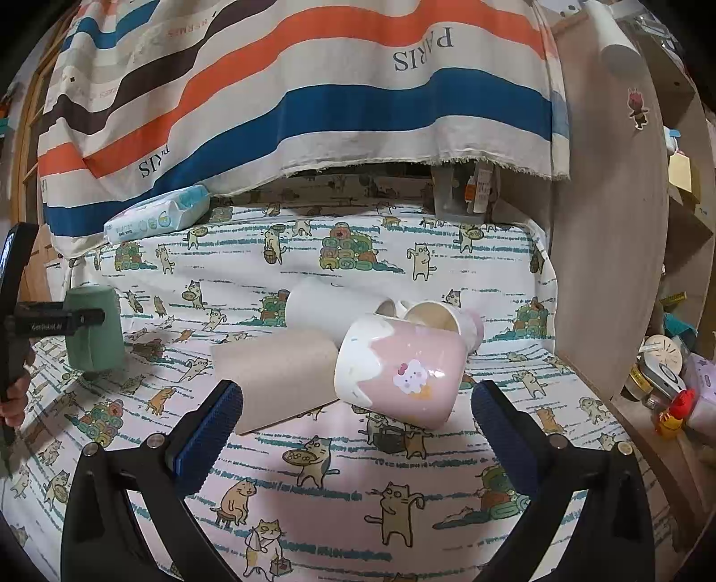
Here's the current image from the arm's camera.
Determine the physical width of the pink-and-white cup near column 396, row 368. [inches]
Around 3.7 inches
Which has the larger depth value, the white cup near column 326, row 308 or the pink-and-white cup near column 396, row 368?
The white cup
